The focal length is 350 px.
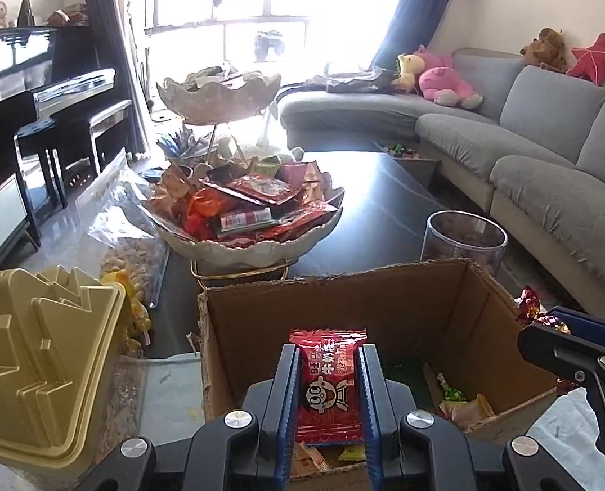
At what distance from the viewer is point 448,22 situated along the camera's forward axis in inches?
87.40

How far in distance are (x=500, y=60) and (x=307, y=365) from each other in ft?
8.204

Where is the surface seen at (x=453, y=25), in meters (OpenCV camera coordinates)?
(1.185, -1.833, 2.224)

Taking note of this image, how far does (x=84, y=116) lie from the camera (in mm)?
1543

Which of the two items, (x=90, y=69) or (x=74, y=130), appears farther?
(x=90, y=69)

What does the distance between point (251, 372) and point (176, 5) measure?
4204 millimetres

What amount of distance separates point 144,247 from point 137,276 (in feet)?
0.169

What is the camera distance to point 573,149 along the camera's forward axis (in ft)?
4.115

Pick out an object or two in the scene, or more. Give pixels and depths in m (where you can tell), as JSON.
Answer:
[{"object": "gold lidded container", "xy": [45, 363], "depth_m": 0.198}, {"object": "piano", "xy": [22, 81]}, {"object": "red snack packet", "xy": [328, 387], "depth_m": 0.108}, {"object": "white tiered bowl stand", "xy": [248, 244]}, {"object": "open cardboard box", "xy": [478, 303], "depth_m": 0.276}]

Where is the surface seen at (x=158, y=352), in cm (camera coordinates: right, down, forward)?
(-17.6, 12.6, 38.0)

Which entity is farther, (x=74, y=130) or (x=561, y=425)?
(x=74, y=130)

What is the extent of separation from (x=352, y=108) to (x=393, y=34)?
43.64 inches

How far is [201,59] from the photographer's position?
138.32 inches

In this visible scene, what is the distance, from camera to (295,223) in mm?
432

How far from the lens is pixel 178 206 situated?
46.9 cm

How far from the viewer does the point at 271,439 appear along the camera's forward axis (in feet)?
0.237

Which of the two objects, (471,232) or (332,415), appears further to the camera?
(471,232)

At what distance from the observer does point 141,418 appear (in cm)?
29.8
